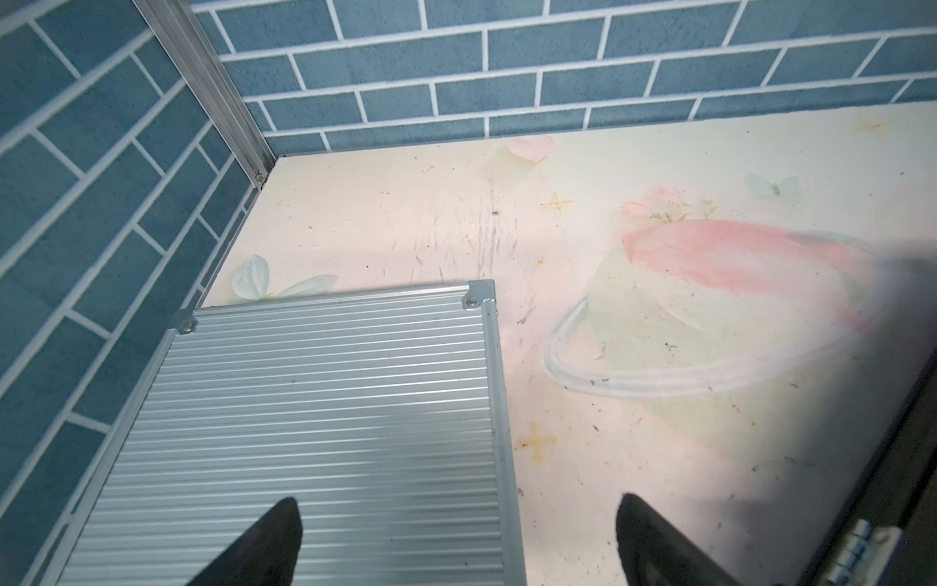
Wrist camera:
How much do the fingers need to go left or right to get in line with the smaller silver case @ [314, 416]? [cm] 9.9 cm to the left.
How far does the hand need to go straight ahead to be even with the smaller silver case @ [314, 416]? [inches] 4.0 in.
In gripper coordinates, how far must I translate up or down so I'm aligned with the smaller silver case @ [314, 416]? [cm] 7.5 cm down.
